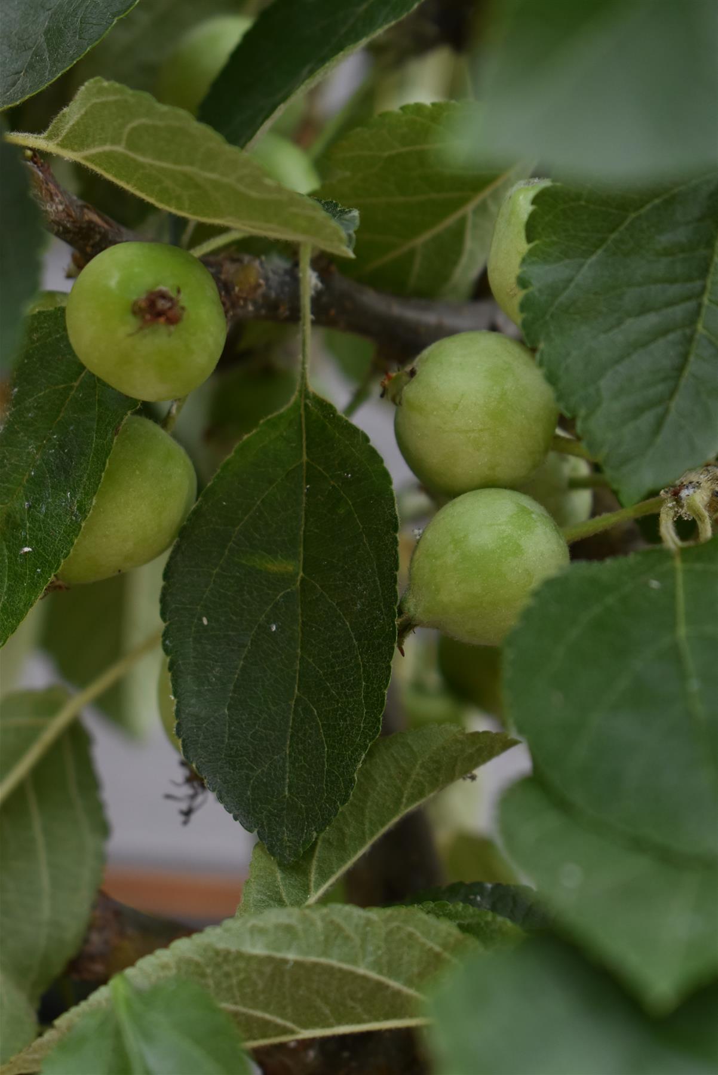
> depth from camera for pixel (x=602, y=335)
8.9 inches
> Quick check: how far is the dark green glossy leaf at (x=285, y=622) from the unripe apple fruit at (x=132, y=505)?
1.1 inches
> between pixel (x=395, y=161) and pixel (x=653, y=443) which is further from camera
pixel (x=395, y=161)
